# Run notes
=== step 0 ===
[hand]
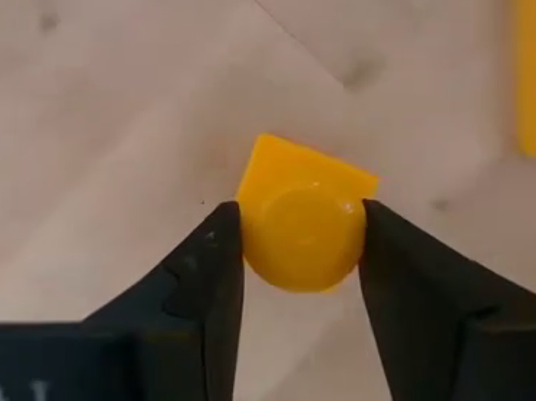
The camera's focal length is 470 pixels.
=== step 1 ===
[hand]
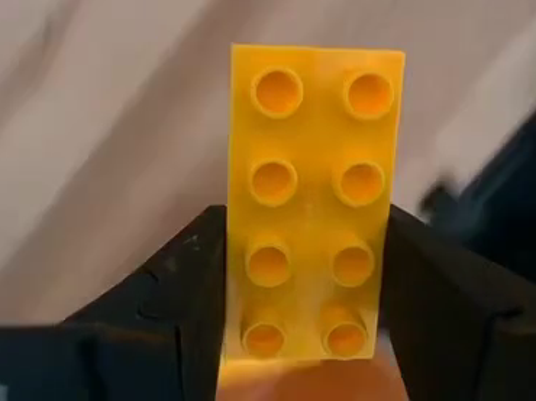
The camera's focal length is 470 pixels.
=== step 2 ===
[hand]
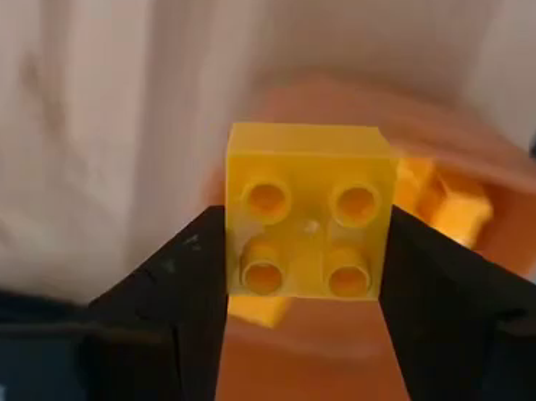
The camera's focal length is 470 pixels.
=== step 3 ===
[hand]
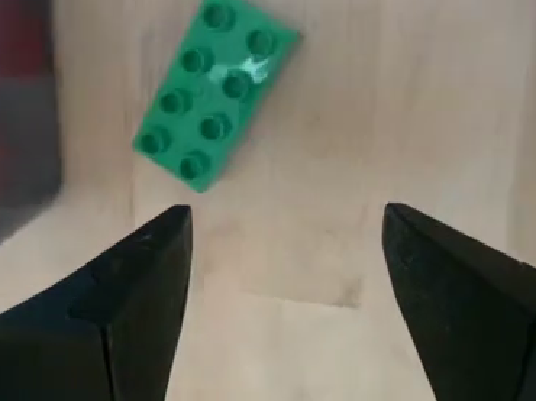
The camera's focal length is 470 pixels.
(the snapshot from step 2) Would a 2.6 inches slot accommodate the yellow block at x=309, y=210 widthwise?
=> Yep.
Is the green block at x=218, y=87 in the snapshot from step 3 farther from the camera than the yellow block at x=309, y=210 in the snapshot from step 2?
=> Yep.
